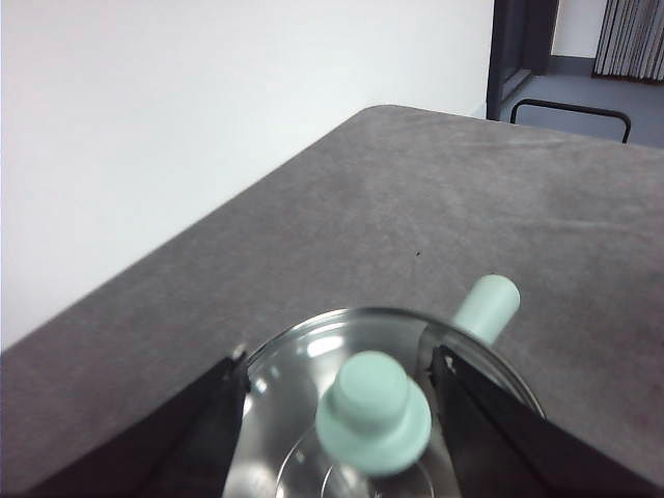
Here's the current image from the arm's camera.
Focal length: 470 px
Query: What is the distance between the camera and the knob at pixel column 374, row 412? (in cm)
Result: 18.8
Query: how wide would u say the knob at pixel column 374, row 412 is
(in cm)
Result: 4.6
